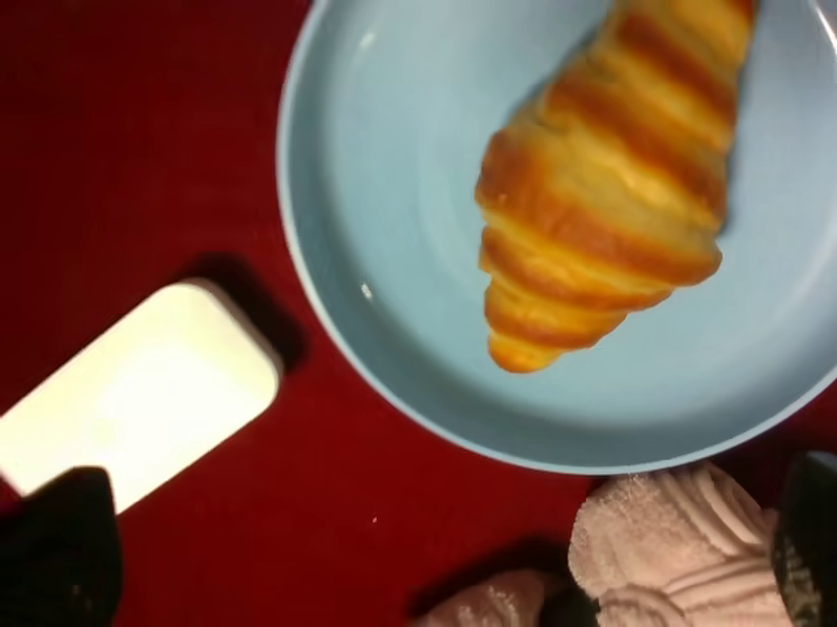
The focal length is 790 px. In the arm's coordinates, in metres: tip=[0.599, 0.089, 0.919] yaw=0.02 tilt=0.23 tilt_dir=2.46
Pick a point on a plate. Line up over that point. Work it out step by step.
Plate: pixel (402, 85)
Where the gripper would land: (509, 302)
Error right in the image: about -0.042 m
Error up in the image: about 0.069 m
Image right, in the arm's axes = (cos(yaw), sin(yaw)) = (cos(0.02), sin(0.02)) = (1.000, 0.020)
Image up, in the arm's axes = (-sin(yaw), cos(yaw)) = (-0.020, 1.000)
Move = error right * image right + error up * image up = -0.042 * (1.000, 0.020) + 0.069 * (-0.020, 1.000) = (-0.043, 0.068) m
New position = tip + move = (0.599, 0.089) + (-0.043, 0.068) = (0.556, 0.157) m
Distance to move = sqrt((-0.043)^2 + 0.068^2) = 0.080 m
Lined up before moving (within 0.02 m)? 0.080 >= 0.02, so no
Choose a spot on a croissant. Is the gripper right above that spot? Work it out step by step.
Croissant: pixel (603, 183)
Where the gripper would land: (509, 302)
Error right in the image: about 0.027 m
Error up in the image: about 0.041 m
Image right, in the arm's axes = (cos(yaw), sin(yaw)) = (cos(0.02), sin(0.02)) = (1.000, 0.020)
Image up, in the arm's axes = (-sin(yaw), cos(yaw)) = (-0.020, 1.000)
Move = error right * image right + error up * image up = 0.027 * (1.000, 0.020) + 0.041 * (-0.020, 1.000) = (0.026, 0.042) m
New position = tip + move = (0.599, 0.089) + (0.026, 0.042) = (0.625, 0.131) m
Distance to move = sqrt(0.026^2 + 0.042^2) = 0.049 m
Lined up (within 0.02 m)? 0.049 >= 0.02, so no
